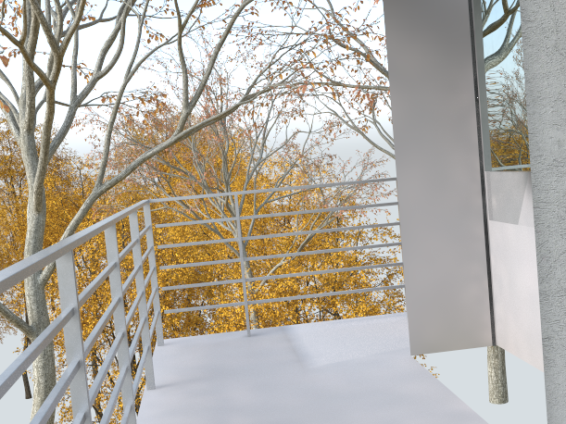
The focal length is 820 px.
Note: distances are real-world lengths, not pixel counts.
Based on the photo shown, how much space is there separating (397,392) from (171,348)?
6.20 feet

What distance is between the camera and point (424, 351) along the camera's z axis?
4436 millimetres

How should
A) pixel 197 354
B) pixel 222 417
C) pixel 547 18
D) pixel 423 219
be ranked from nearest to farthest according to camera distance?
pixel 547 18
pixel 222 417
pixel 423 219
pixel 197 354

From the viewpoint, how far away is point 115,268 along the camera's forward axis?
3087 mm

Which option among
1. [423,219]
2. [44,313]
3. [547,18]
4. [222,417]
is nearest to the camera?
[547,18]

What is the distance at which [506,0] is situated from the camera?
334 centimetres

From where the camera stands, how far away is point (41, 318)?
51.5 feet

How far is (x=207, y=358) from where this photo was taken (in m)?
4.83

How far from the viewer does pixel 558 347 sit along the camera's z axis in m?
2.62

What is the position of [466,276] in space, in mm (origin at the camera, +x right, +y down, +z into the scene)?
(1002, 352, 4441)

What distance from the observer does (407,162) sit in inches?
172

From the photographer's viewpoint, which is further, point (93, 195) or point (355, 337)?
point (93, 195)

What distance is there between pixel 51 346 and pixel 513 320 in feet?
42.9

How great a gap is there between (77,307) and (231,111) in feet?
49.5

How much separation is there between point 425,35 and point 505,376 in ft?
56.4

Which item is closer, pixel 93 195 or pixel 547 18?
pixel 547 18

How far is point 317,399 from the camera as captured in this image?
378cm

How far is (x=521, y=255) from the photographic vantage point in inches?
157

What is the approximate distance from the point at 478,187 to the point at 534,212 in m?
1.86

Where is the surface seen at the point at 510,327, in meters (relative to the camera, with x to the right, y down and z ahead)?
(1.19, 0.60, 4.24)

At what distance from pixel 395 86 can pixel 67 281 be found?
2.68 metres

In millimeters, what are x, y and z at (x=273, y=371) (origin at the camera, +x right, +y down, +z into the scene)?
(-48, 853, 4374)

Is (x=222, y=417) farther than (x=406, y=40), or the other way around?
(x=406, y=40)
